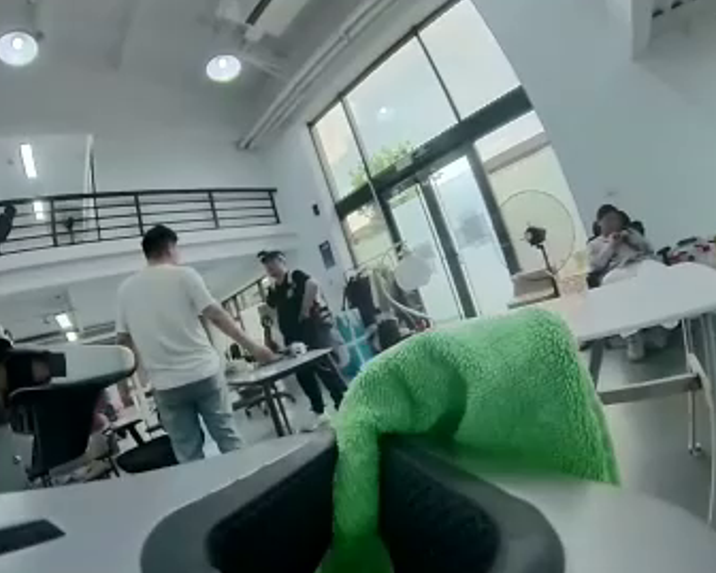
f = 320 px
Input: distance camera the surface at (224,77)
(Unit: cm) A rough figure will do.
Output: 416 cm.
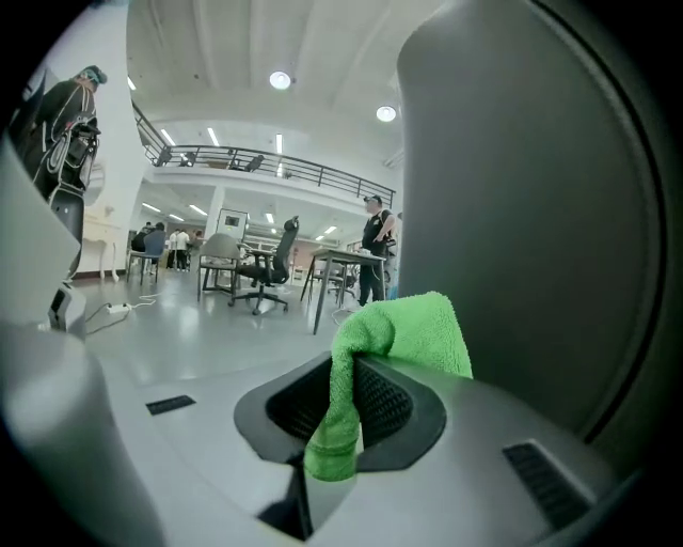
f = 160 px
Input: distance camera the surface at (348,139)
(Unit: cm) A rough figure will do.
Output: 459 cm.
